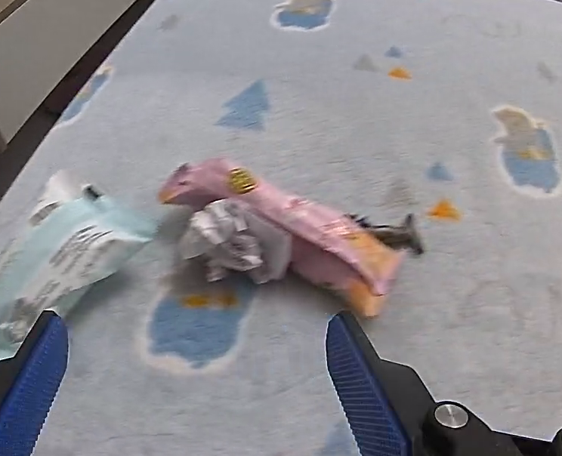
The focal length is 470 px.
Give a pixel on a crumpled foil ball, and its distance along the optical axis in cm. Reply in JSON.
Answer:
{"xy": [229, 246], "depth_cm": 21.9}

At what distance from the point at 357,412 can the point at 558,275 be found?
201 mm

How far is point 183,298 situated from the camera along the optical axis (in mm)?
230

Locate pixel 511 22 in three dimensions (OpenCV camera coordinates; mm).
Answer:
(248, -204, 404)

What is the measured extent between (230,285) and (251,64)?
0.640 feet

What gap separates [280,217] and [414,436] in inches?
6.03

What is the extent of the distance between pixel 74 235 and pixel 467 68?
12.71 inches

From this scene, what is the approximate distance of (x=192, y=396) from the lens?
19.9cm

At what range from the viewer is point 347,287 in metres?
0.220

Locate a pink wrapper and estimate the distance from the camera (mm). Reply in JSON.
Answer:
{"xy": [301, 231], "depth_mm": 220}

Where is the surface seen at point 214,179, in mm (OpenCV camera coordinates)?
(-33, -25, 233)

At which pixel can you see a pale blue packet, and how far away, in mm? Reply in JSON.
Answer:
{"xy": [63, 265], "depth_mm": 201}

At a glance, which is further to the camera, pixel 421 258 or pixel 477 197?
pixel 477 197

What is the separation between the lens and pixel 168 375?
8.08 inches

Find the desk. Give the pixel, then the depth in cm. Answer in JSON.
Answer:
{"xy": [535, 303], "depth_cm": 22.7}

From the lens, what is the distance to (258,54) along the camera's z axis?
356mm

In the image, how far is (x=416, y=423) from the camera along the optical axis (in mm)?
80

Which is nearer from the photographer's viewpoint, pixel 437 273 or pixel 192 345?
pixel 192 345

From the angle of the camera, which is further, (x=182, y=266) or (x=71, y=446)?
(x=182, y=266)

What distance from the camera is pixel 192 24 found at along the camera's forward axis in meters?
0.391

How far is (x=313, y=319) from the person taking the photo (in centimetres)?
22.4
